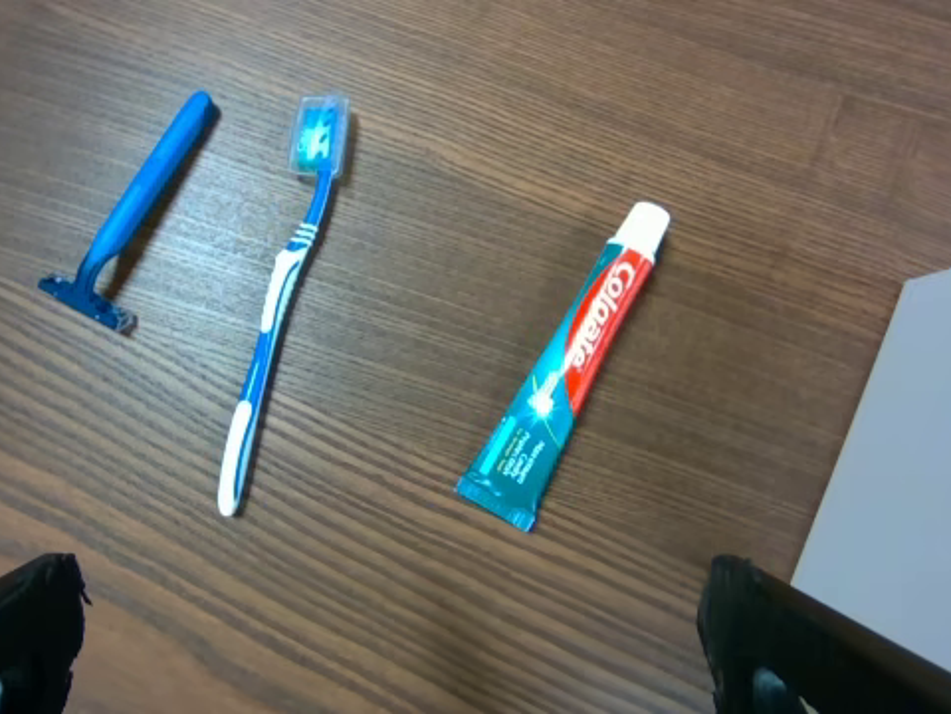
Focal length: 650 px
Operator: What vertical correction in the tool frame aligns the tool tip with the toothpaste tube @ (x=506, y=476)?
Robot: 8.8cm down
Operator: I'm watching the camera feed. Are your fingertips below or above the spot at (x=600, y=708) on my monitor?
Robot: above
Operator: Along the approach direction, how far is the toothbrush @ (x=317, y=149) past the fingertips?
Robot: 22.0cm
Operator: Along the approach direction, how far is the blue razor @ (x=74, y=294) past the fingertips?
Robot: 19.1cm
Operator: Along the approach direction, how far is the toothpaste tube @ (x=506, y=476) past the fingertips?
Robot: 14.6cm
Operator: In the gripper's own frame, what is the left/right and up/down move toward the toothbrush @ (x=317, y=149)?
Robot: 3.3cm left and 3.1cm up
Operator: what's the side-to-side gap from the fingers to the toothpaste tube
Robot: 4.6cm right
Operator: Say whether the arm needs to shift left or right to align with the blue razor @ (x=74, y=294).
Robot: left
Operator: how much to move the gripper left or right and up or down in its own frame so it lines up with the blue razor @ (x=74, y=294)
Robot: 13.9cm left and 2.5cm down
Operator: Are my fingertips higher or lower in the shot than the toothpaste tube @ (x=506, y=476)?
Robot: lower
